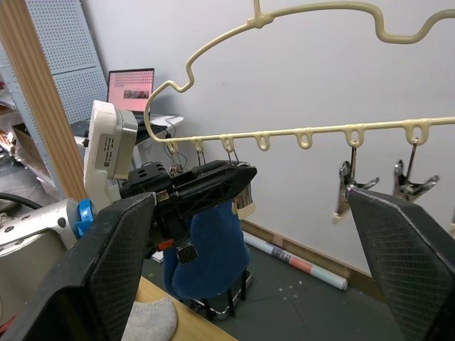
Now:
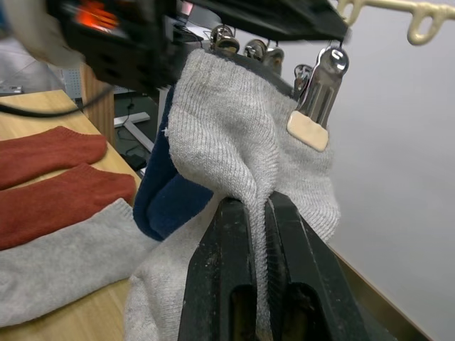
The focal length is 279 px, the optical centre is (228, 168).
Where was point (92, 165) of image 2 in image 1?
hidden
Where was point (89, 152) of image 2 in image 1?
hidden
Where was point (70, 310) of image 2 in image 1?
out of view
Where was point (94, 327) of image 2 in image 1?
out of view
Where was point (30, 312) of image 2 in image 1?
out of view
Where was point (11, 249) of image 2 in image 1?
out of view
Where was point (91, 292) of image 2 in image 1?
out of view
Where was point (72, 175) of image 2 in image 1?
hidden
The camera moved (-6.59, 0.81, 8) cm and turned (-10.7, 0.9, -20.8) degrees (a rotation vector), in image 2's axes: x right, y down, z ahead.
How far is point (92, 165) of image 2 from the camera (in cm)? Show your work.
Match in image 1: hidden, so can't triangulate
Depth ≈ 39.8 cm
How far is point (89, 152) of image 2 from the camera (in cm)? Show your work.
Match in image 1: hidden, so can't triangulate
Depth ≈ 41.1 cm
